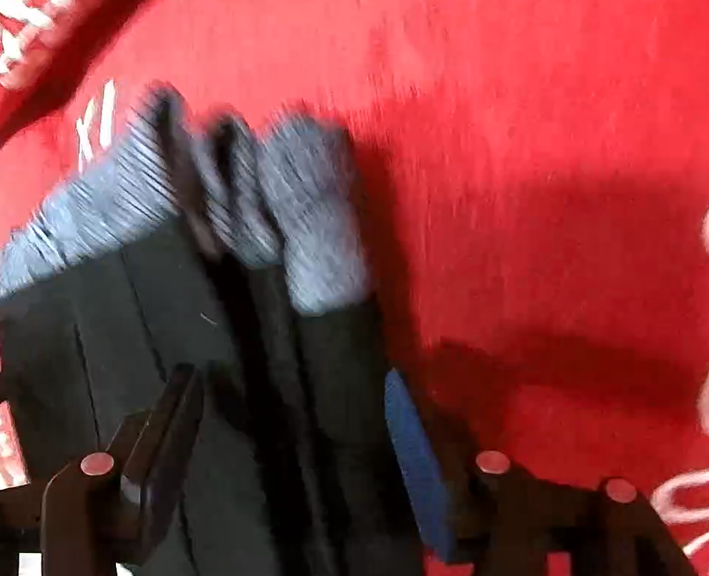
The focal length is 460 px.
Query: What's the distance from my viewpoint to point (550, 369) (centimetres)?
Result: 14.7 centimetres
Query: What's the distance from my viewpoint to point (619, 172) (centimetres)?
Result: 13.1 centimetres
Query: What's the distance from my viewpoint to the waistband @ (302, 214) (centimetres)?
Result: 12.3 centimetres
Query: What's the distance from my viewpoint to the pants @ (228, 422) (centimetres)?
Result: 12.5 centimetres
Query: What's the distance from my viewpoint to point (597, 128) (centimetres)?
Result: 13.3 centimetres
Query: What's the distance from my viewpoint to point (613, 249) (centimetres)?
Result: 13.6 centimetres
